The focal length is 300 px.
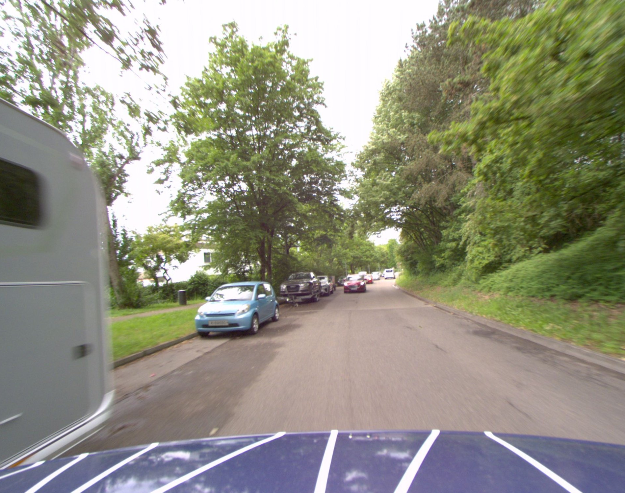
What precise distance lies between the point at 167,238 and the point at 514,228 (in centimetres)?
2570

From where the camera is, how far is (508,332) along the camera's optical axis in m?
6.92

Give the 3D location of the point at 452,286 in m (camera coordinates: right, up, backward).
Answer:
(7.62, -2.18, -15.64)

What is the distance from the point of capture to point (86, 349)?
2.58 m

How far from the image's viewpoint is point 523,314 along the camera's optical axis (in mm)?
7571

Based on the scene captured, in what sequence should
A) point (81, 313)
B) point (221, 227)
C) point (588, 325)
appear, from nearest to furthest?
1. point (81, 313)
2. point (588, 325)
3. point (221, 227)

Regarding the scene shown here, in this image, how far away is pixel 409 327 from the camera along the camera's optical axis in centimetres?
894

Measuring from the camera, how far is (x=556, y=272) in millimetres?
8202

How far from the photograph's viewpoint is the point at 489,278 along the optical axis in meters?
12.1

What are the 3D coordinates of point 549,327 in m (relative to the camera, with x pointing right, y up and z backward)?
(5.36, -1.82, -6.22)

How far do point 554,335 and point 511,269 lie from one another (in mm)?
5905

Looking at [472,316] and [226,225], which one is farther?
[226,225]

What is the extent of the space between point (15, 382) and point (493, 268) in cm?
1376

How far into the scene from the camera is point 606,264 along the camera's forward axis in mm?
6687

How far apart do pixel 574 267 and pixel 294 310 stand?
11471 millimetres

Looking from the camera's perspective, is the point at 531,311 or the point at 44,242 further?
the point at 531,311

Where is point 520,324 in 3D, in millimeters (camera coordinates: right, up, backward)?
(5246, -1970, -7019)

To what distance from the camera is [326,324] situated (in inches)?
396

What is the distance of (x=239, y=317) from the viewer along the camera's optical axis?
326 inches

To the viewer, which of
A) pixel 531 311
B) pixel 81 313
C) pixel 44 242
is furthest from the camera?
pixel 531 311

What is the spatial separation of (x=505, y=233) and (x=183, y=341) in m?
9.08

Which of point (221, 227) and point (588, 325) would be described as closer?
point (588, 325)

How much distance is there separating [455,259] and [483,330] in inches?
366
